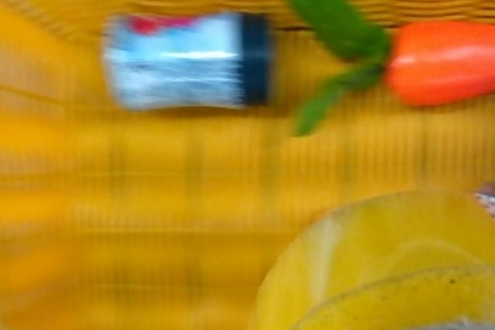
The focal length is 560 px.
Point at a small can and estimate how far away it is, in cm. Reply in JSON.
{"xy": [205, 59], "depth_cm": 26.6}
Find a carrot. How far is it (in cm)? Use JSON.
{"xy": [444, 60], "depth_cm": 28.1}
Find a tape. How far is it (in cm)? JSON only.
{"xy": [389, 269], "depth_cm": 11.8}
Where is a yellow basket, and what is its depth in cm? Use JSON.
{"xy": [119, 233], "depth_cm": 32.9}
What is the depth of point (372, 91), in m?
0.315
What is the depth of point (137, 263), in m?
0.331
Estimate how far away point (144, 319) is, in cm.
33.7
